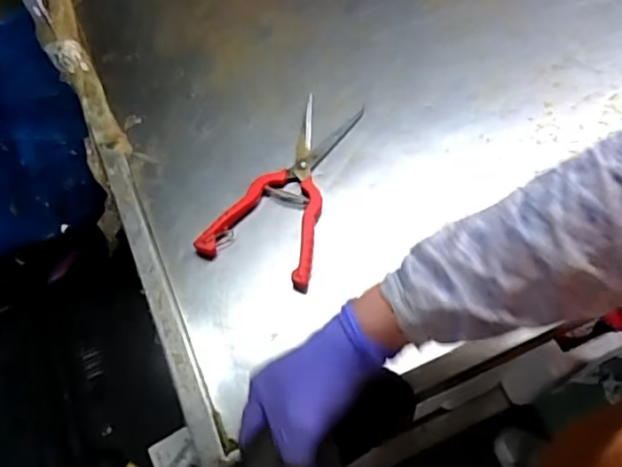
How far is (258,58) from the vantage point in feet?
2.210

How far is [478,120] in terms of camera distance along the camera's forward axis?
629mm

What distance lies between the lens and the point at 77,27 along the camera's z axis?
700 millimetres

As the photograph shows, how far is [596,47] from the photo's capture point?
0.665 metres

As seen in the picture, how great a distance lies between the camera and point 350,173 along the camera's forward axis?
600mm

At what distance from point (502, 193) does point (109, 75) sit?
47.4 centimetres

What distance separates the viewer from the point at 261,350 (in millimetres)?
519

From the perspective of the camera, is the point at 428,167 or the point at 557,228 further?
the point at 428,167

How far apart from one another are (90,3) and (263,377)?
0.544 metres

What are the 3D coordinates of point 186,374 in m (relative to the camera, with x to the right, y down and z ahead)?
(-0.102, 0.116, 0.485)

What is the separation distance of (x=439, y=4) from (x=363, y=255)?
346 millimetres

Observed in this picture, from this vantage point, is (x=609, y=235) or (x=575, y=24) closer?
(x=609, y=235)

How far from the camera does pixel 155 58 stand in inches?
27.51

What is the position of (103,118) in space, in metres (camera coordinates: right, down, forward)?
(-0.218, -0.121, 0.619)

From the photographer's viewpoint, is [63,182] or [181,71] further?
[63,182]

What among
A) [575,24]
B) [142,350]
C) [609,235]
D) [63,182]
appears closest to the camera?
[609,235]

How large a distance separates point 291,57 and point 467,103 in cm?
20.7

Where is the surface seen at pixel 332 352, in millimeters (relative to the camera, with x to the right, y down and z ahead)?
(14, 78, 383)

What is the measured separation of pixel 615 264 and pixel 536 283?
0.157ft

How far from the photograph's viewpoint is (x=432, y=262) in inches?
14.79

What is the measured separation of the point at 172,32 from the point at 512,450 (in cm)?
99.5

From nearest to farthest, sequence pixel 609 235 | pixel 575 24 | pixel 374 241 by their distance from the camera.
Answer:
1. pixel 609 235
2. pixel 374 241
3. pixel 575 24

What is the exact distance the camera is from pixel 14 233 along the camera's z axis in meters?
0.896
